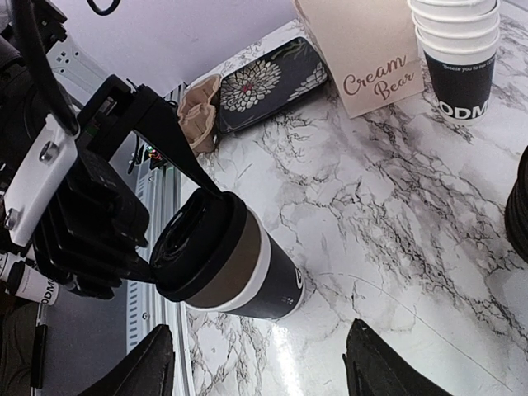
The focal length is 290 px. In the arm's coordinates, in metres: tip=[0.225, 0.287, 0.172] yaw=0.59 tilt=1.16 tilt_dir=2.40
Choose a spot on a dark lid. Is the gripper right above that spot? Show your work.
Dark lid: pixel (195, 245)
Where the gripper would land: (351, 356)
Error right in the image ≈ -0.051 m
Error up in the image ≈ 0.059 m
Image right, in the arm's axes = (cos(yaw), sin(yaw)) = (cos(0.59), sin(0.59)) = (0.831, 0.556)
Image up, in the arm's axes = (-sin(yaw), cos(yaw)) = (-0.556, 0.831)
Move = error right * image right + error up * image up = -0.051 * (0.831, 0.556) + 0.059 * (-0.556, 0.831) = (-0.075, 0.021) m
Target = tip + move = (0.225, 0.287) + (-0.075, 0.021) = (0.150, 0.308) m
Length of the move = sqrt((-0.075)^2 + 0.021^2) = 0.078 m
Lined up (within 0.02 m)? 0.078 >= 0.02, so no
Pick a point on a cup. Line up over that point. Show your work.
Cup: pixel (460, 72)
Where the gripper would land: (351, 356)
Error right in the image ≈ 0.170 m
Error up in the image ≈ 0.191 m
Image right, in the arm's axes = (cos(yaw), sin(yaw)) = (cos(0.59), sin(0.59)) = (0.831, 0.556)
Image up, in the arm's axes = (-sin(yaw), cos(yaw)) = (-0.556, 0.831)
Move = error right * image right + error up * image up = 0.170 * (0.831, 0.556) + 0.191 * (-0.556, 0.831) = (0.035, 0.253) m
Target = tip + move = (0.225, 0.287) + (0.035, 0.253) = (0.260, 0.540) m
Length of the move = sqrt(0.035^2 + 0.253^2) = 0.255 m
Lined up already (within 0.02 m)? 0.255 >= 0.02, so no
